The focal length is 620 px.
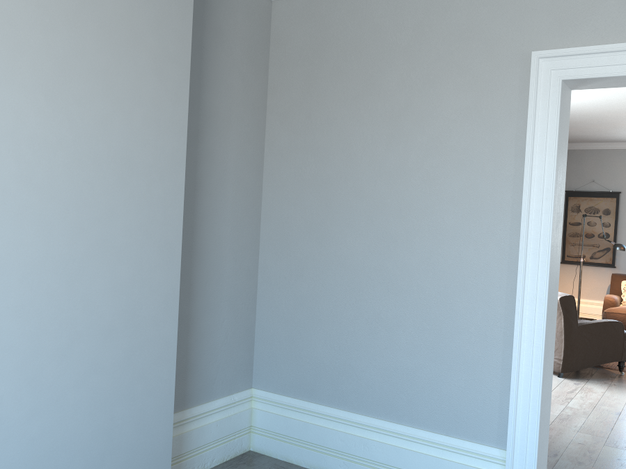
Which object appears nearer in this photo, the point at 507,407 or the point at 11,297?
the point at 11,297

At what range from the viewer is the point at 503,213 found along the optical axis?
2885 millimetres

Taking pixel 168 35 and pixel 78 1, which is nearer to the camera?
pixel 78 1

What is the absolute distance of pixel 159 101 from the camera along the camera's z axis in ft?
8.52

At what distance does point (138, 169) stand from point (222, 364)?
1378 mm

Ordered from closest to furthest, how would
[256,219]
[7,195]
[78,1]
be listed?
[7,195], [78,1], [256,219]

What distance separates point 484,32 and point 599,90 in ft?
11.3

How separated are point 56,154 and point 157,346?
3.04 ft

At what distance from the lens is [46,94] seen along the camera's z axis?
2.17 meters

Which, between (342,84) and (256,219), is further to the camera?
(256,219)

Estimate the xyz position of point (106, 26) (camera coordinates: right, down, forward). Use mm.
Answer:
(-781, -791, 2358)

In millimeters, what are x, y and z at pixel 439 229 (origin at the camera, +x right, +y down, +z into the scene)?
(628, -26, 3061)

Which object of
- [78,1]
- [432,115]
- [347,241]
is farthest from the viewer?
[347,241]

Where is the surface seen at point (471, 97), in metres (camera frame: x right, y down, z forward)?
(0.77, -0.67, 2.97)

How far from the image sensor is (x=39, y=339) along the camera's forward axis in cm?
221

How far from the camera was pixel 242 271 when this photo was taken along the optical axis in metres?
3.56

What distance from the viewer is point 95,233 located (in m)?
2.38

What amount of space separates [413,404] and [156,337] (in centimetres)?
134

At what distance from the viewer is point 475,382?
2955 mm

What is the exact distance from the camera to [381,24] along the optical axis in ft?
10.6

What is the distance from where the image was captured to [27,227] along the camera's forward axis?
7.02 ft

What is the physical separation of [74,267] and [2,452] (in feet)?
2.19

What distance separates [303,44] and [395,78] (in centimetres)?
64
